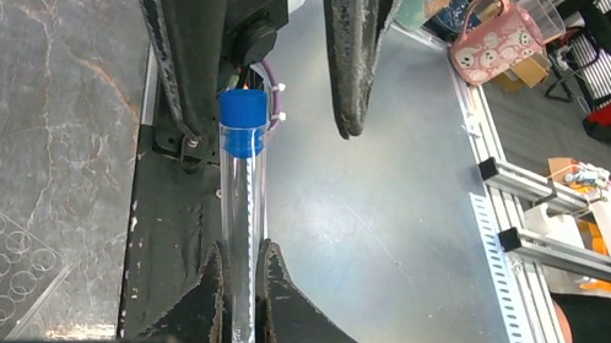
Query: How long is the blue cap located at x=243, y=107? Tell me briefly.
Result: around 1.8 centimeters
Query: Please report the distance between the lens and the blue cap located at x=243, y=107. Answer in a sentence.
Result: It's about 12.5 centimeters away.
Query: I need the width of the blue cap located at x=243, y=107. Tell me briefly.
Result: Somewhere near 1.2 centimeters.
